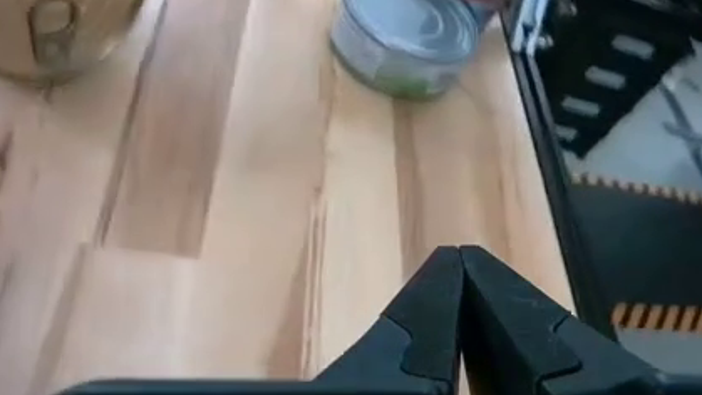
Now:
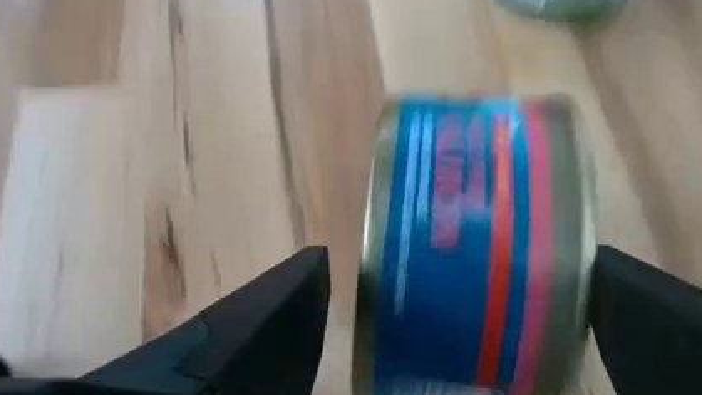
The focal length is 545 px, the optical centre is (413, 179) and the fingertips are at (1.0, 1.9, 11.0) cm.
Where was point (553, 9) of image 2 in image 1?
[381, 80]
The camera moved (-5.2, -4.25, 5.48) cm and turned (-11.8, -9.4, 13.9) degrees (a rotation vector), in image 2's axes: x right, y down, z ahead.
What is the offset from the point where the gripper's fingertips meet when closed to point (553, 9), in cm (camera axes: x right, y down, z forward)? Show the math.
Same point in image 1: (381, 80)
Lens distortion: small
Without the rotation = (381, 80) rotated by (11.8, 9.4, -13.9) degrees = (432, -41)
Shift in x = 432 - 553 = -121 px
Pixels from centre = 432 - 413 = 19 px
Depth = (focal length * move right - pixels from centre * move ahead) / shift = (545 * (-5.2) - 19 * 5.48) / (-121) = (-2834 - 104.12) / (-121) = -2938.12 / (-121) = 24.3 cm
Right of the camera = (x - centre x) * depth / focal length = (553 - 413) * 24.3 / 545 = 6.2 cm
Down from the camera = (y - centre y) * depth / focal length = (9 - 179) * 24.3 / 545 = -7.6 cm
Offset = (right, down, depth) - fingertips = (6.2, -7.6, 24.3) - (1.0, 1.9, 11.0) = (5.2, -9.5, 13.3) cm
Between the fingers? no
